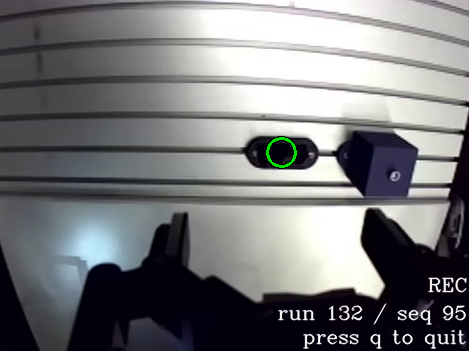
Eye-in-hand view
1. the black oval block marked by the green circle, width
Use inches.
1.8
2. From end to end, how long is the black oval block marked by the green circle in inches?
4.3
